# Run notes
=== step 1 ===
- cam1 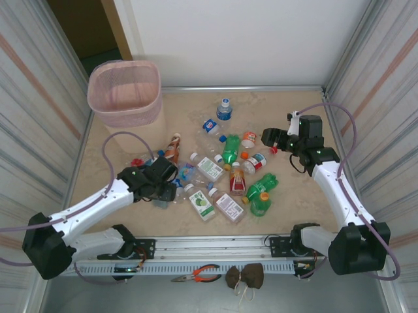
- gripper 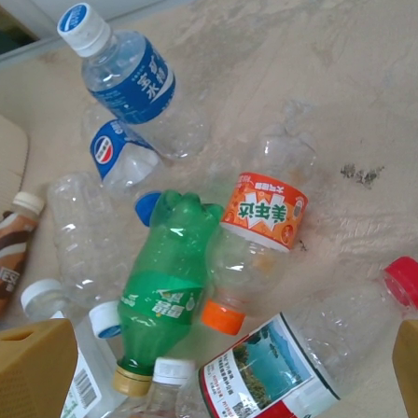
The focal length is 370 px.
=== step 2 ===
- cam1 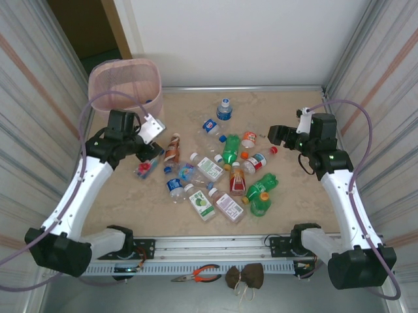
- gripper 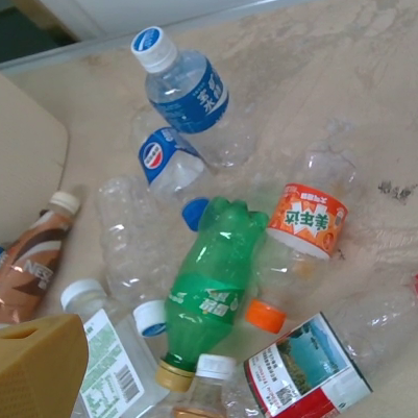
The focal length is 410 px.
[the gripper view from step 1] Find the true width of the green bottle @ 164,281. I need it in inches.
Probably around 2.3 inches.
